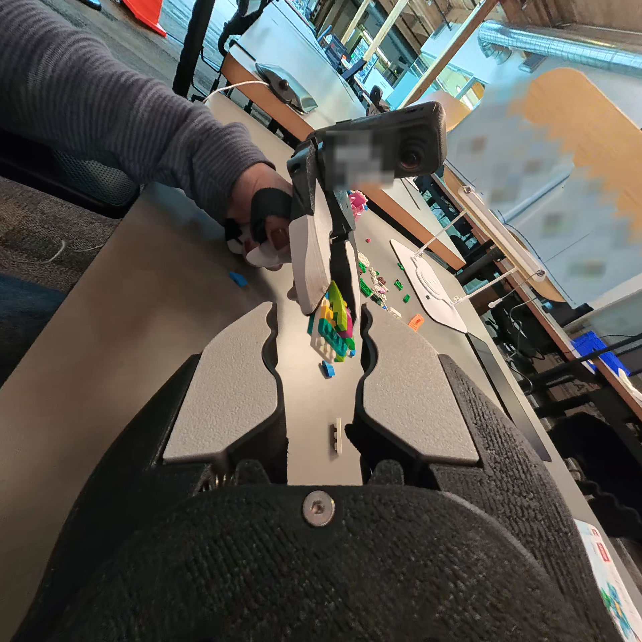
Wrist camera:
Of the two, the spot at pixel [254, 86] and the spot at pixel [632, 478], which one is farther back?
the spot at pixel [632, 478]
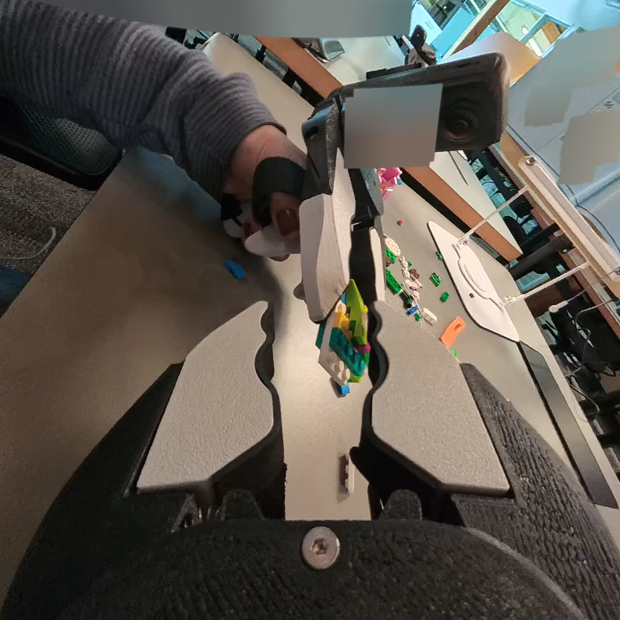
Of the two, the spot at pixel [598, 288] and the spot at pixel [443, 265], which one is farther back?
the spot at pixel [598, 288]
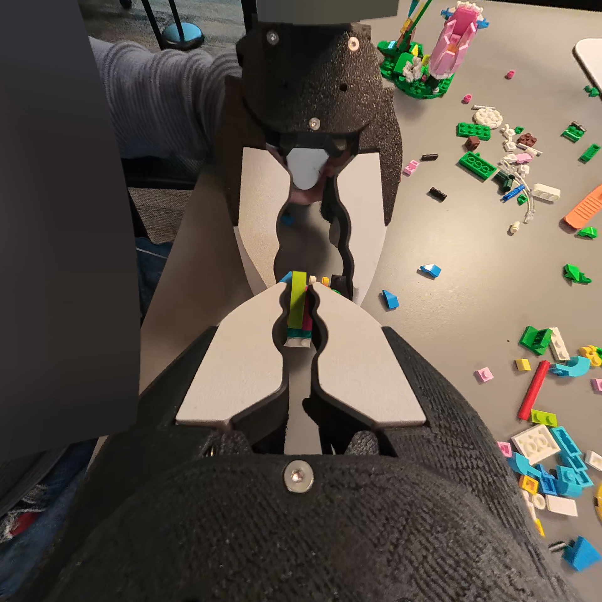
Of the two, the spot at pixel [313, 574] and the spot at pixel [270, 439], which one is farther back?
the spot at pixel [270, 439]
